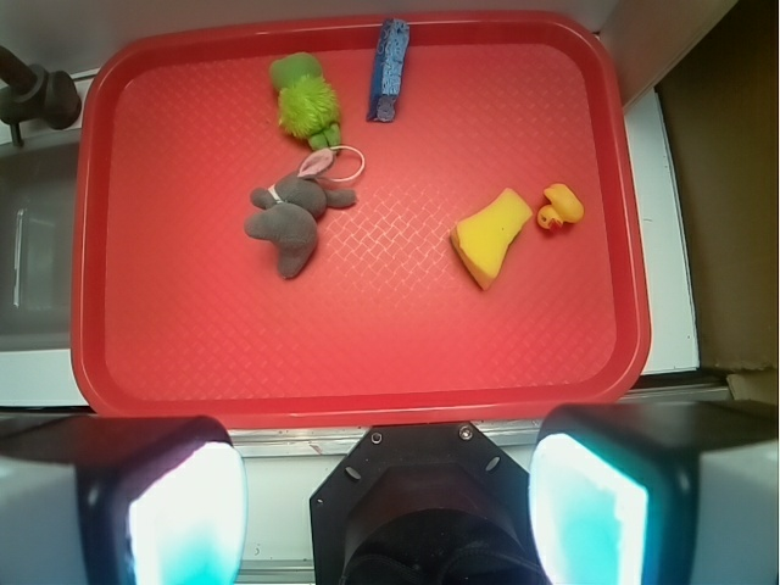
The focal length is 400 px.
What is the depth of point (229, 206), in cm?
30.1
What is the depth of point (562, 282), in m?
0.29
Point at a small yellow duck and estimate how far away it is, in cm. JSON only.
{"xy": [561, 207], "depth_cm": 27.1}
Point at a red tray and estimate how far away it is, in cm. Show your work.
Position in the image: (145, 354)
Edges: (75, 234), (635, 208)
Apparent size = sqrt((635 - 75)**2 + (234 - 208)**2) = 561 px
Real size ~ 41.1 cm
Distance = focal length * real size / apparent size = 400 * 41.1 / 561 = 29.3 cm
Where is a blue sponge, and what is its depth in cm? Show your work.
Position in the image: (388, 68)
Edges: (373, 68), (402, 73)
Apparent size = sqrt((402 - 373)**2 + (73 - 68)**2) = 29 px
Real size ~ 2.1 cm
Distance = focal length * real size / apparent size = 400 * 2.1 / 29 = 29.0 cm
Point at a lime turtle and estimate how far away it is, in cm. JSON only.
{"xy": [305, 100], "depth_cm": 27.1}
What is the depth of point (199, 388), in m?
0.29
